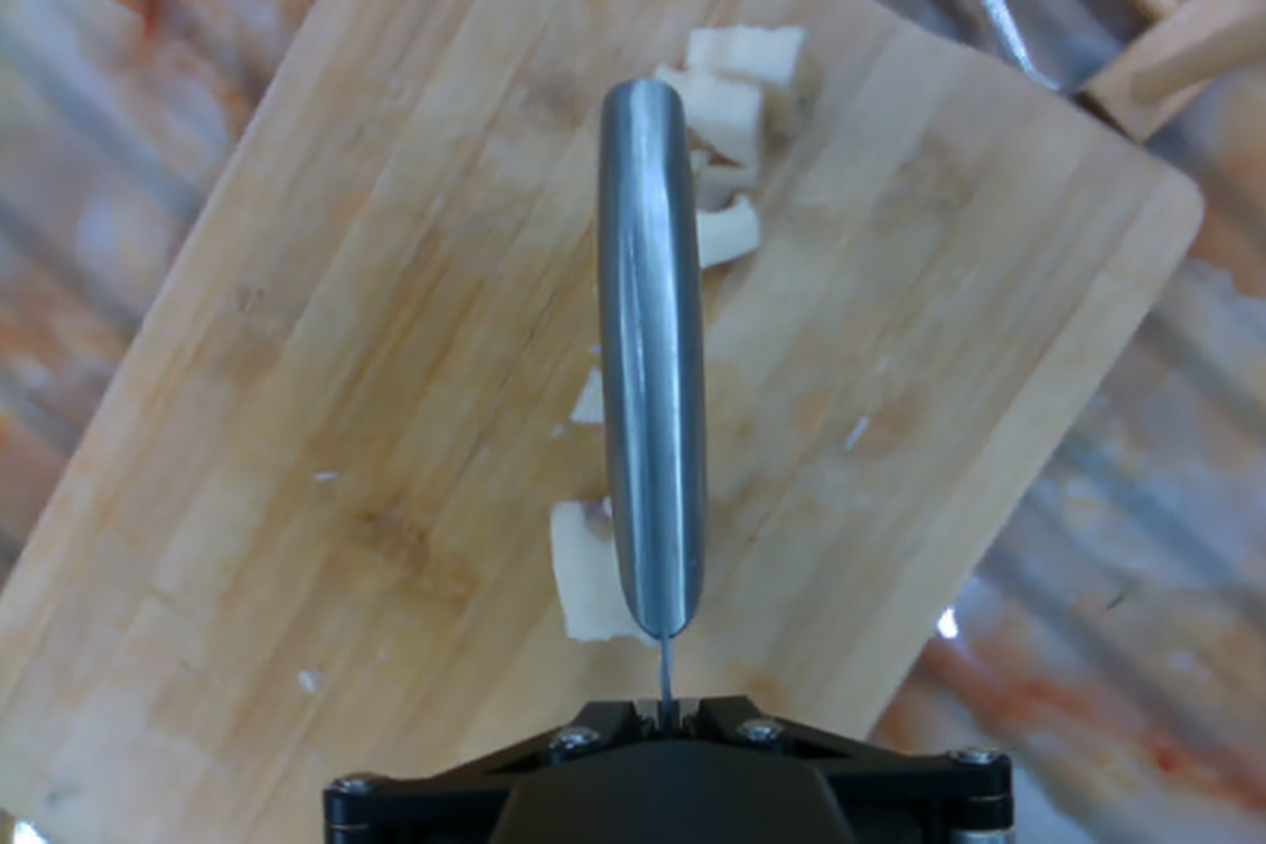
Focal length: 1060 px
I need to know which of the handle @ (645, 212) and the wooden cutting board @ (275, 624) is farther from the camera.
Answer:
Given the handle @ (645, 212) and the wooden cutting board @ (275, 624), the farther one from the lens is the wooden cutting board.
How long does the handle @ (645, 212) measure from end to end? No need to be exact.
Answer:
At its longest, the handle @ (645, 212) measures roughly 86 millimeters.
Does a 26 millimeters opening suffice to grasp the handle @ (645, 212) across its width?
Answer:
yes
